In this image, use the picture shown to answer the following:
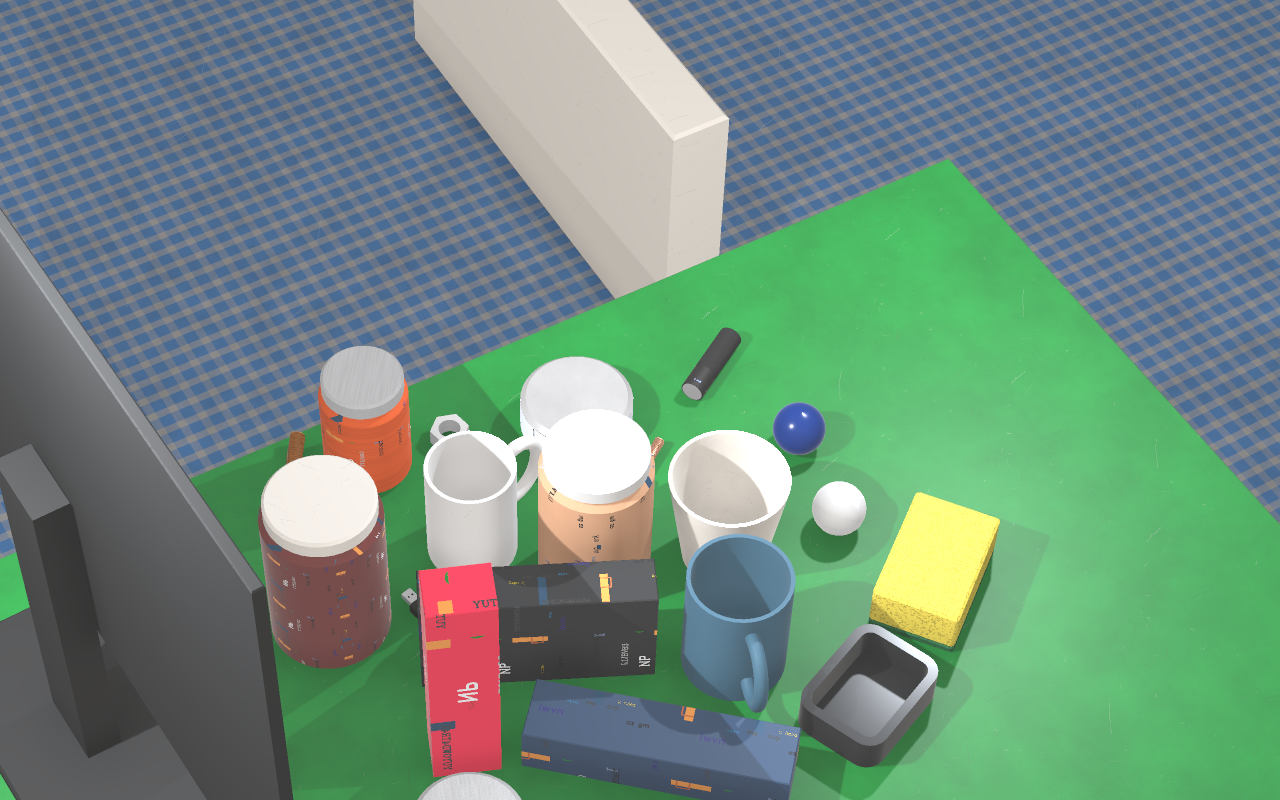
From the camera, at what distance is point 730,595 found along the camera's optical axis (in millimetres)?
1968

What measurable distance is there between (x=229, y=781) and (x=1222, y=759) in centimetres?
71.1

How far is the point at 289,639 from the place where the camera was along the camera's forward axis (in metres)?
1.931

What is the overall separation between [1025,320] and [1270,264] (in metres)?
1.429

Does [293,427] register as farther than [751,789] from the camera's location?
Yes

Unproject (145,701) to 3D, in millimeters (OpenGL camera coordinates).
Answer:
(-315, -192, -1761)

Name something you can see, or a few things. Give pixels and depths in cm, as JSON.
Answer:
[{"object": "sponge", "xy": [934, 571], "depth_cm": 196.9}, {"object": "cup", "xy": [727, 488], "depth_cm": 202.0}]

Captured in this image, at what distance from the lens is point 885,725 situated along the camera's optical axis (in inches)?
74.84

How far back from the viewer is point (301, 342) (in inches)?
133.24

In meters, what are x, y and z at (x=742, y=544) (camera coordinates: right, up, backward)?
(0.071, -0.101, -1.921)

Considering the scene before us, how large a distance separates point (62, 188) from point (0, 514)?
523mm

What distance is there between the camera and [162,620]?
63.11 inches

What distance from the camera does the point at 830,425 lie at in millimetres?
2105

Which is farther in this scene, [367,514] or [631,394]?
[631,394]

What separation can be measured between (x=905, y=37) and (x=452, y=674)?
2.127m

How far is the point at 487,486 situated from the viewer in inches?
79.35

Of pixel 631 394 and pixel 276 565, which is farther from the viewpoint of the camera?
pixel 631 394

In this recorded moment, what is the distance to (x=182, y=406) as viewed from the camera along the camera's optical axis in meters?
3.315
